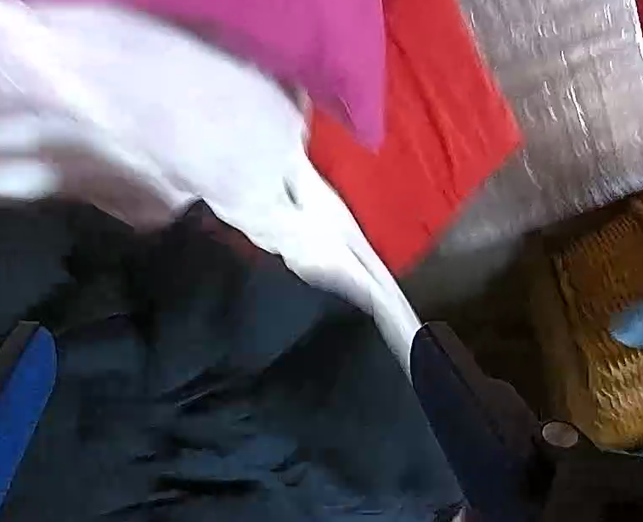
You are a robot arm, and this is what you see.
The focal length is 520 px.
the surface at (380, 161) depth from viewpoint (inches): 29.4
the surface at (389, 244) depth from viewpoint (inches): 32.5
true distance the surface at (380, 161) to the surface at (389, 244) (inches): 5.6
z offset the surface at (389, 305) from the surface at (211, 142) (inches): 13.1
camera depth of the surface at (115, 20) (inches): 12.1
lens-to-surface at (390, 305) distance (inches): 29.1
